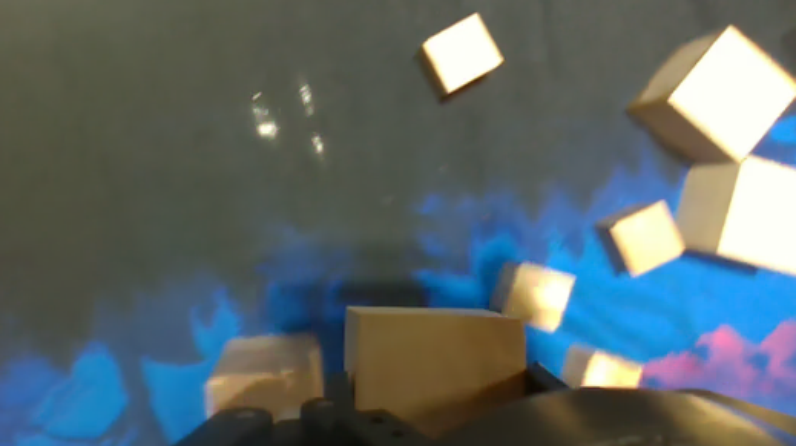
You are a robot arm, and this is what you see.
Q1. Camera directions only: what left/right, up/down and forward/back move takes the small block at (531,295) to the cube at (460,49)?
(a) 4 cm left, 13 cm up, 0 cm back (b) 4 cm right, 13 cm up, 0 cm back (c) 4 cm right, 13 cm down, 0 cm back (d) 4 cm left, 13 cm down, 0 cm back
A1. a

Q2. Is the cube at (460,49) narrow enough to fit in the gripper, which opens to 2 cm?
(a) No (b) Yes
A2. a

